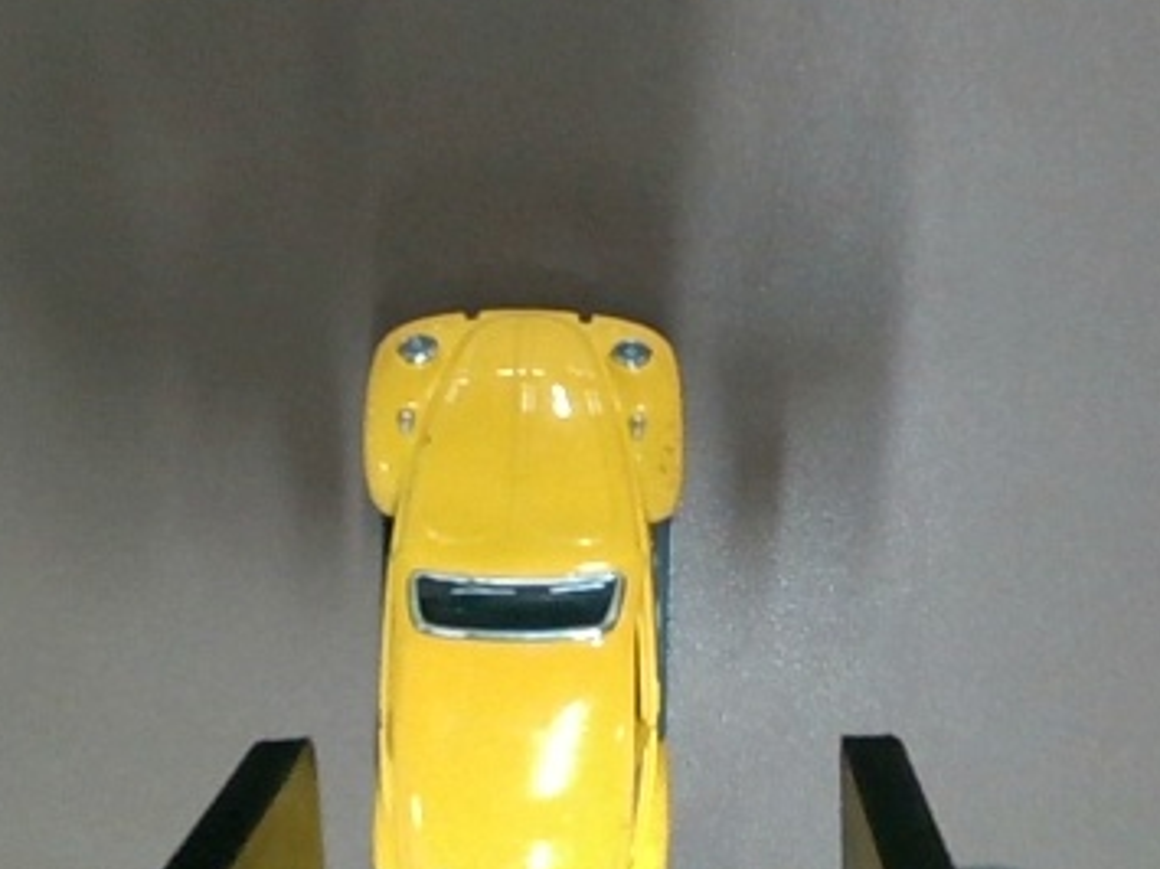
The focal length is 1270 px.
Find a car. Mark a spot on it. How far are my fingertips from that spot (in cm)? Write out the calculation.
Where the fingertips would meet: pixel (581, 782), depth ≈ 16.4 cm
Car: pixel (521, 625), depth ≈ 16.4 cm
Forward = object depth - fingertip depth = 16.4 - 16.4 = 0.0 cm
Right of the fingertips ≈ -0.8 cm
Down from the fingertips ≈ -2.0 cm
Total distance = sqrt(forward^2 + right^2 + down^2) = sqrt(0.0^2 + (-0.8)^2 + (-2.0)^2) = 2.2 cm
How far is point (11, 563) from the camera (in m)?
0.195
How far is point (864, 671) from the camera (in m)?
0.205
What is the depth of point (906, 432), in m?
0.199
